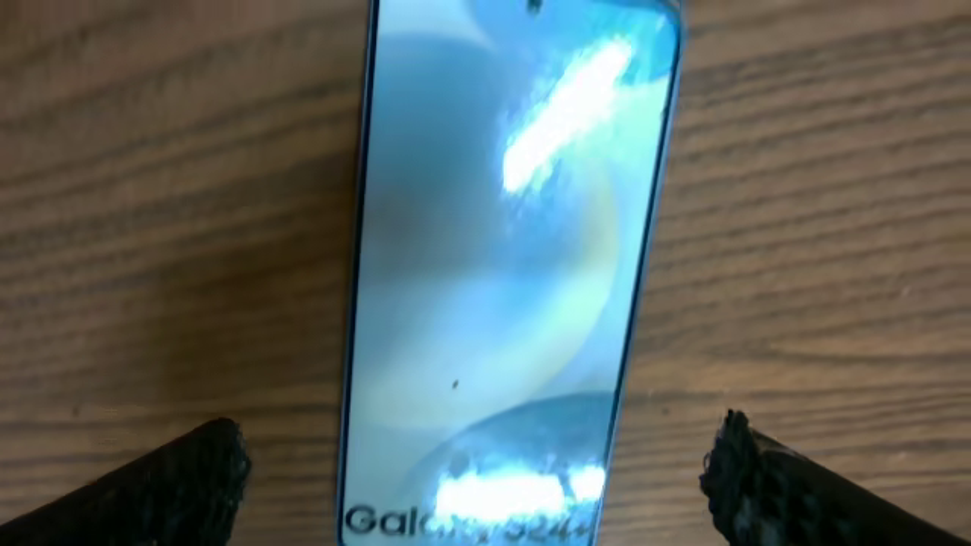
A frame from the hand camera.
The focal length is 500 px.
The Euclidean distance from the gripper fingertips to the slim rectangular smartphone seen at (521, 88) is 8 cm.
